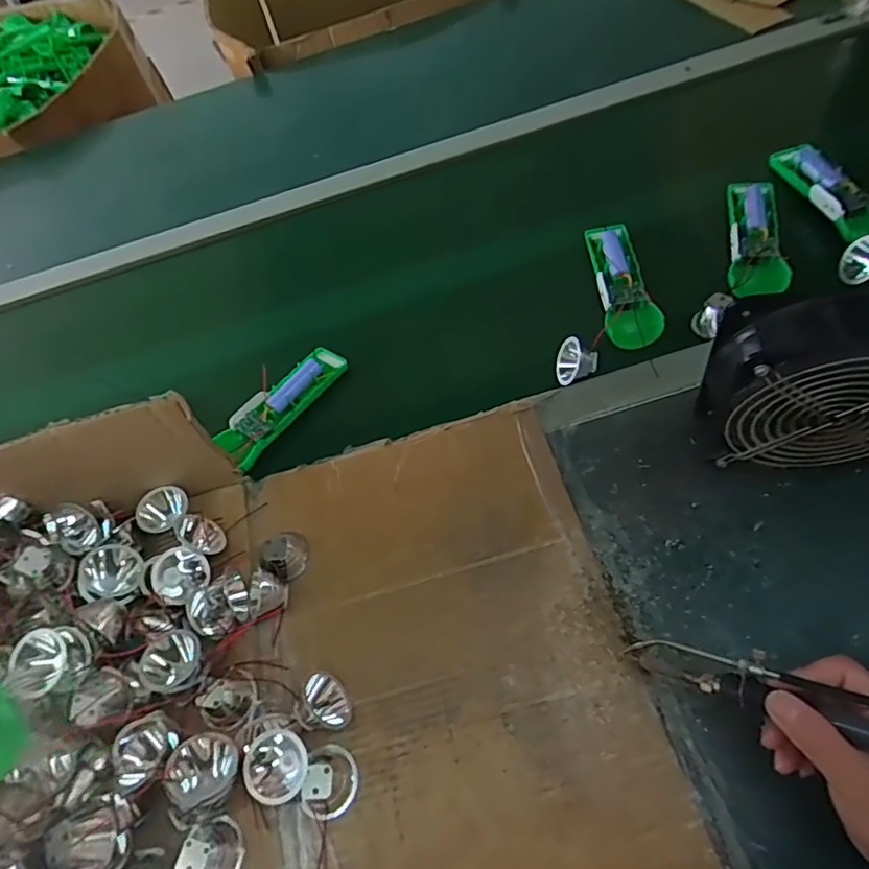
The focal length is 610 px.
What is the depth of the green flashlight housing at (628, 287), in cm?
58.7
